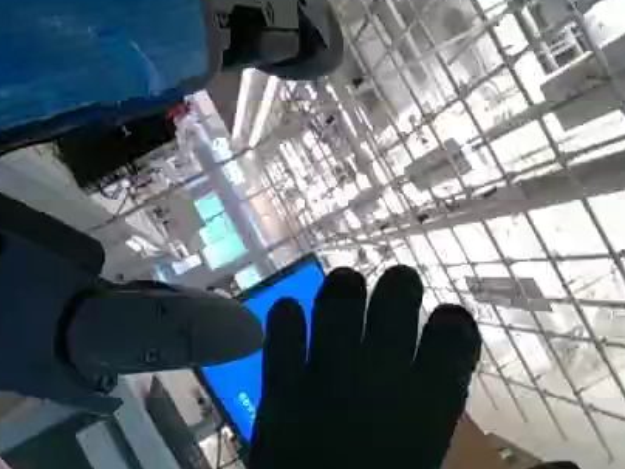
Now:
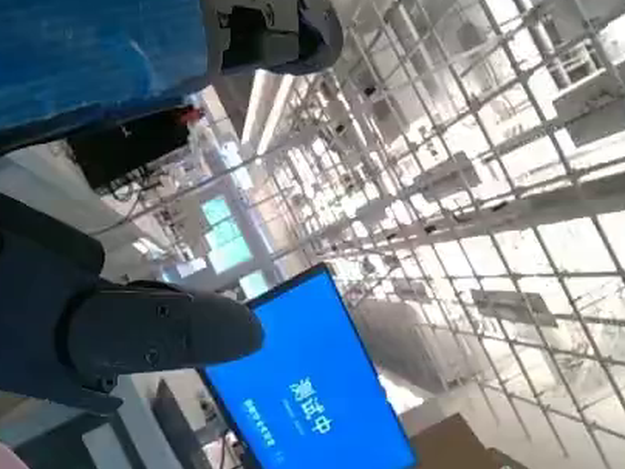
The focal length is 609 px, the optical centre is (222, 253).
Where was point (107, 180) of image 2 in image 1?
[95, 178]
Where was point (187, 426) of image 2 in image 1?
[183, 423]
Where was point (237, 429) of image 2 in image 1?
[233, 424]
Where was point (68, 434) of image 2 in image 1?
[65, 434]
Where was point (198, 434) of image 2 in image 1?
[194, 430]
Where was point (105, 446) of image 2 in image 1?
[101, 446]
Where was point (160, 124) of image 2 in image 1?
[146, 120]
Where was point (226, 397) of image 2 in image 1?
[220, 390]
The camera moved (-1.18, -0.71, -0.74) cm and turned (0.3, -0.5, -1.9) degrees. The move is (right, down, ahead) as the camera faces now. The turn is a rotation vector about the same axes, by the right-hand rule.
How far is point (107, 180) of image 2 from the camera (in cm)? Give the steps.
In image 1: (95, 178)
Lens distortion: small
Without the rotation = (95, 178) rotated by (-0.3, 0.5, 1.9) degrees = (103, 177)
Disparity in x = 103 - 107 = -4 px, too small to triangulate
Depth by eye ≈ 189.0 cm
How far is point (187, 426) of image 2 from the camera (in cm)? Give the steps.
In image 1: (183, 423)
Lens distortion: small
Without the rotation = (183, 423) rotated by (-0.3, 0.5, 1.9) degrees = (183, 425)
Disparity in x = 183 - 187 = -4 px, too small to triangulate
Depth by eye ≈ 134.8 cm
